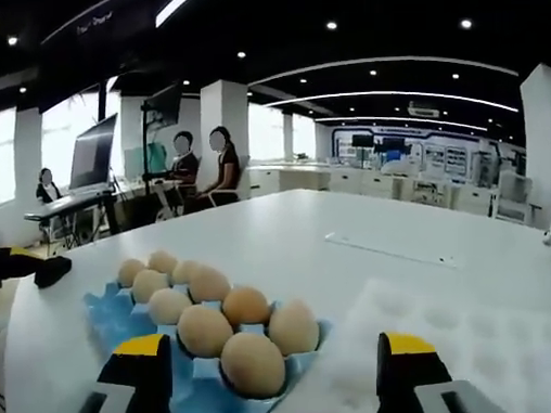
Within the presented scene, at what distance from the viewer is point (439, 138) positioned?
17.312 ft

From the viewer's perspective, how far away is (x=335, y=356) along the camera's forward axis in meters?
0.134

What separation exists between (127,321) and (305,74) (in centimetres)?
524.3

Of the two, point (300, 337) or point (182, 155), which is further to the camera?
point (182, 155)

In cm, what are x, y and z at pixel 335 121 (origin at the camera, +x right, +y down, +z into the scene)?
(176.3, -253.4, 631.6)

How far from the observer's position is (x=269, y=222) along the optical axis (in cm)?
60.1

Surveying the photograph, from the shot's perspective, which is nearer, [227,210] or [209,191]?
[227,210]

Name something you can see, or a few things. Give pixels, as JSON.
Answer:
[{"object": "clear tray", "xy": [465, 352]}]

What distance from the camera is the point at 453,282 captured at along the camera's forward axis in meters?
0.260

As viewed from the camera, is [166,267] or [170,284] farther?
[166,267]

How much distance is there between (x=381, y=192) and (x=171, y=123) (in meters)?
2.265

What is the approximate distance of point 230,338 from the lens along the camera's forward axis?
0.428 feet

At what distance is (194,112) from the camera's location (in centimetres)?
509.4

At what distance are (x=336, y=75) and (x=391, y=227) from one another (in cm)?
485.4

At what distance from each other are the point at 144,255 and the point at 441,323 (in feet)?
1.578

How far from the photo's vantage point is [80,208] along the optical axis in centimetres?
48.3

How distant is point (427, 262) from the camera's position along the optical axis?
331mm

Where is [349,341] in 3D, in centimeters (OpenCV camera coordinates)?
(5.8, 10.3, 14.7)
